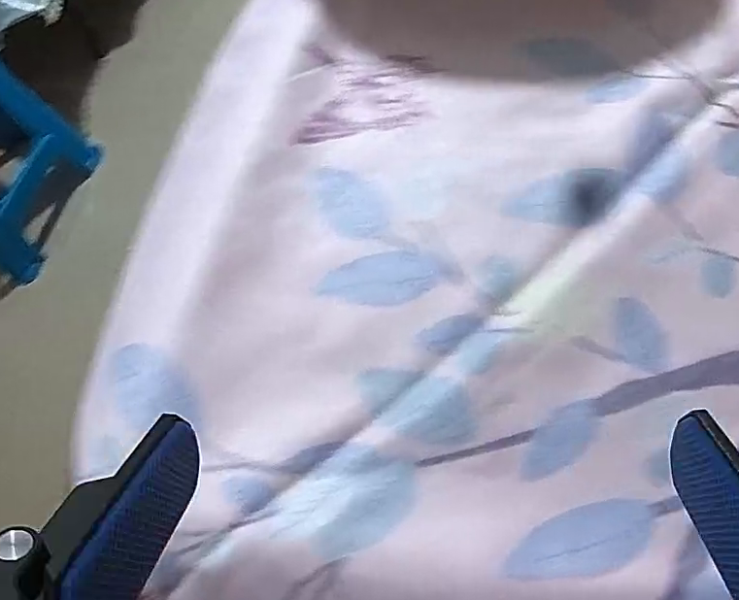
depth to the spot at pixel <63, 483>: 103.3 centimeters
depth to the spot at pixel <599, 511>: 18.2 centimeters
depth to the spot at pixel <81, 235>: 124.8 centimeters
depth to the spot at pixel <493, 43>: 27.3 centimeters
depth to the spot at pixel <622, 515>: 18.0 centimeters
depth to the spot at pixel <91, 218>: 126.2 centimeters
